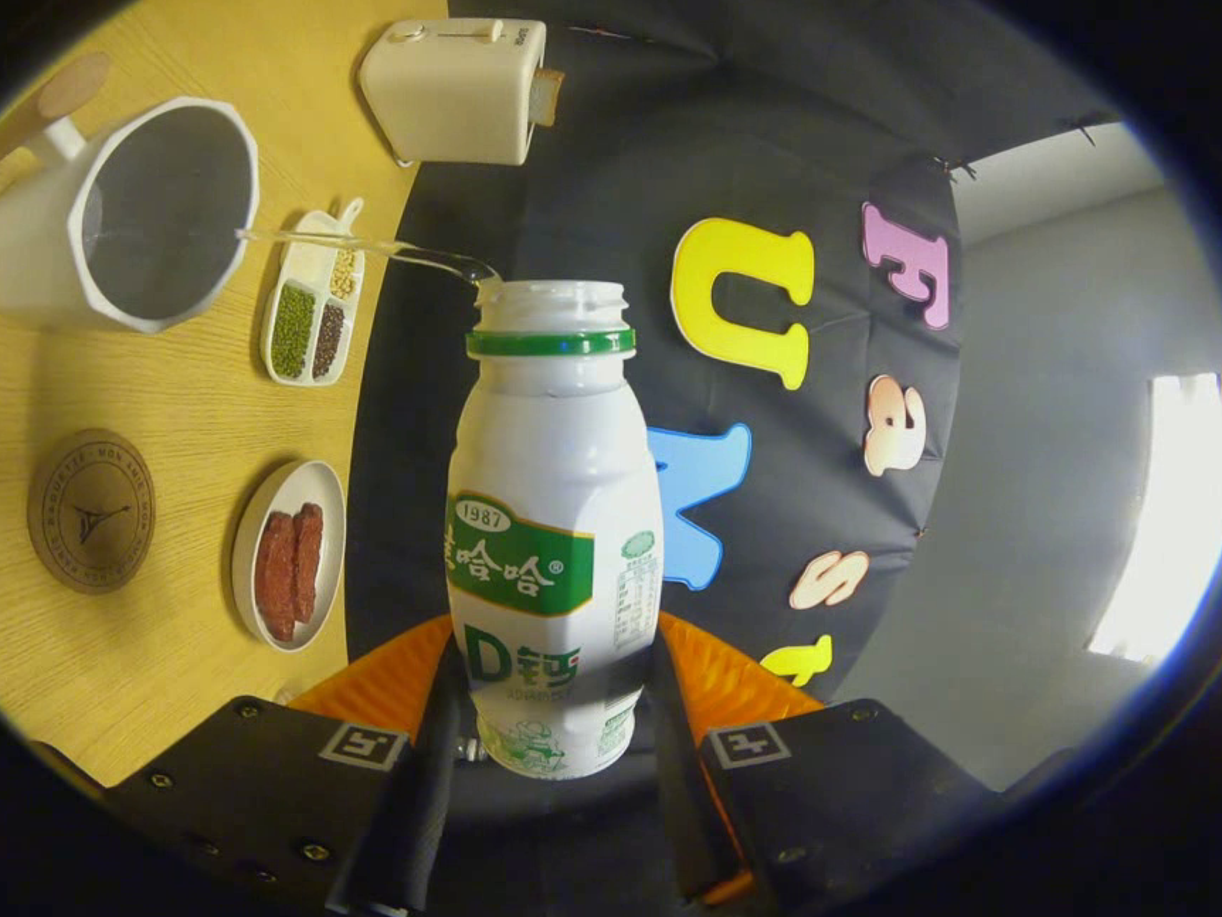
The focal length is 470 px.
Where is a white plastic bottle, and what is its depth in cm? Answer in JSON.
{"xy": [555, 549], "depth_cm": 9.3}
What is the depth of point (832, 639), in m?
0.988
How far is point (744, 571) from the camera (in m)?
0.913
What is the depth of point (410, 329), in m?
0.752
